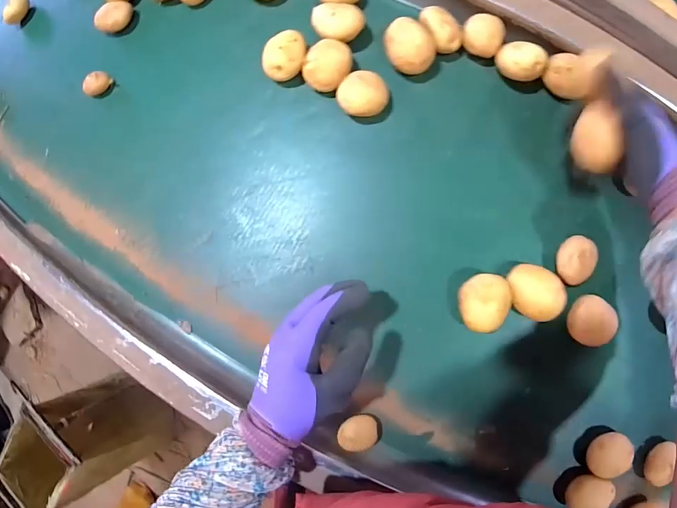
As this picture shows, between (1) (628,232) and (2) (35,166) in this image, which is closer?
(1) (628,232)

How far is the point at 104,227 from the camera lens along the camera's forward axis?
18.96 inches

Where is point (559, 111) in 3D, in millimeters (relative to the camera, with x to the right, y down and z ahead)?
(255, -162, 436)

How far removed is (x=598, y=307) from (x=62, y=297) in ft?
1.943

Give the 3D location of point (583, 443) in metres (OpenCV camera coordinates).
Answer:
(0.276, 0.225, 0.411)

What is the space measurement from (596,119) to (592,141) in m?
0.022

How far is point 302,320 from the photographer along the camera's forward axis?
0.344m

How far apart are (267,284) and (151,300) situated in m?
0.144

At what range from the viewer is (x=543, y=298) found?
1.305 feet

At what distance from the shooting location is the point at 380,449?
43.2 cm

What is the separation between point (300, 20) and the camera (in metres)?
0.477

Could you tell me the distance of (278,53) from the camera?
1.426ft

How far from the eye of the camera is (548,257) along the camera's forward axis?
436 millimetres

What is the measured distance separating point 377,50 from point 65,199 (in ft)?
1.449

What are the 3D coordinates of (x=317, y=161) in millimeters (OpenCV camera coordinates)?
(-23, -100, 468)

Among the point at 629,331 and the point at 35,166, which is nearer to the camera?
the point at 629,331

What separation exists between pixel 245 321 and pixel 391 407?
0.593 feet

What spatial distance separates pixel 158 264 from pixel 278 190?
167 millimetres

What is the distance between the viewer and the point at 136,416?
96.1cm

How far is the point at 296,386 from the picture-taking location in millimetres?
329
